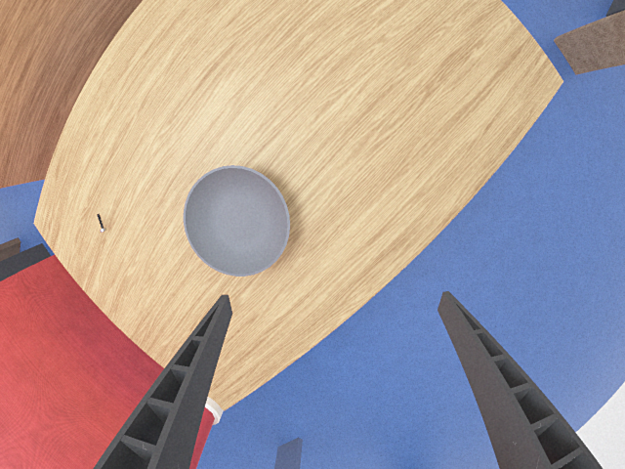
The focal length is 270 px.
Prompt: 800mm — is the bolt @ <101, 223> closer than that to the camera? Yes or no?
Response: Yes.

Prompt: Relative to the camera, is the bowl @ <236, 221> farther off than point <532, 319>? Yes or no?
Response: No.

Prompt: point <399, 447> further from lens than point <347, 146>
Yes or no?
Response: Yes.

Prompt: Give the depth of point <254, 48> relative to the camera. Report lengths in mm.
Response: The distance between the camera and point <254, 48> comes out to 277mm.

